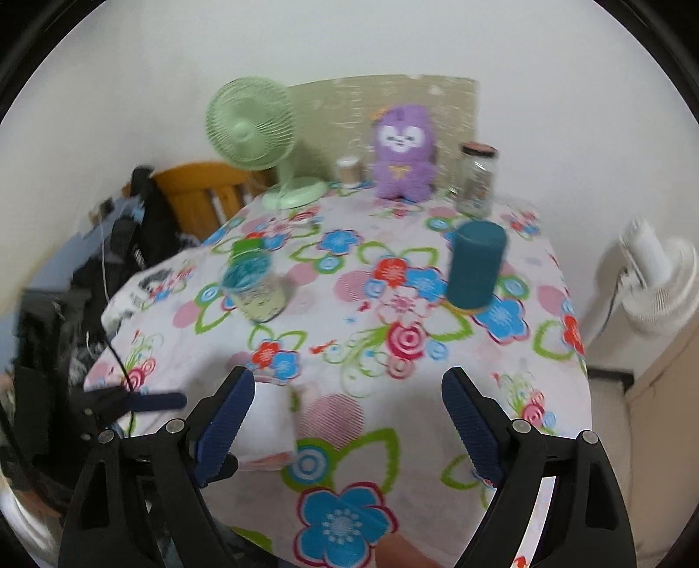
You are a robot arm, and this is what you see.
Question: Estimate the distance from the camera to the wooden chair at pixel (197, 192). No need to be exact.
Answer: The camera is 830mm from the wooden chair at pixel (197, 192).

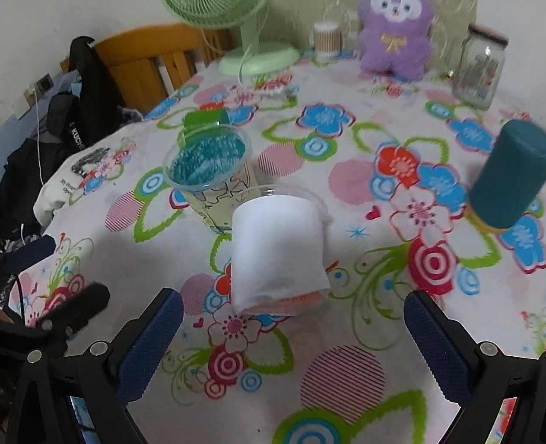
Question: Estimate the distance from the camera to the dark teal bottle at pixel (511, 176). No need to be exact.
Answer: The camera is 148mm from the dark teal bottle at pixel (511, 176).

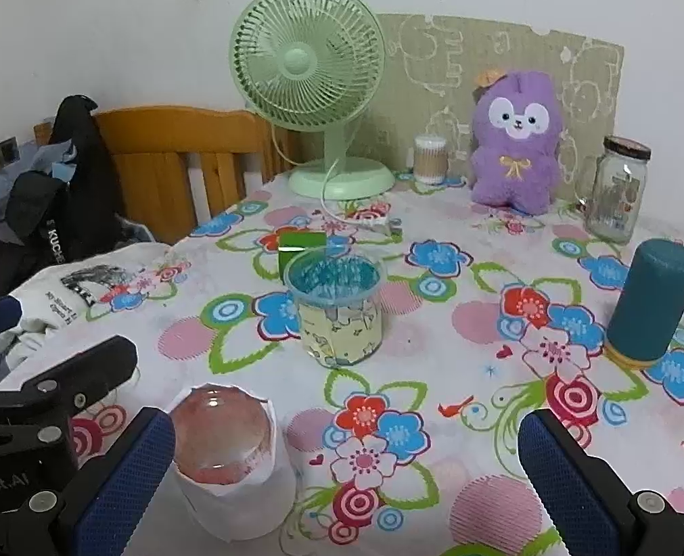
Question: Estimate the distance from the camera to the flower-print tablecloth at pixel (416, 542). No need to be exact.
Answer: The camera is 199mm from the flower-print tablecloth at pixel (416, 542).

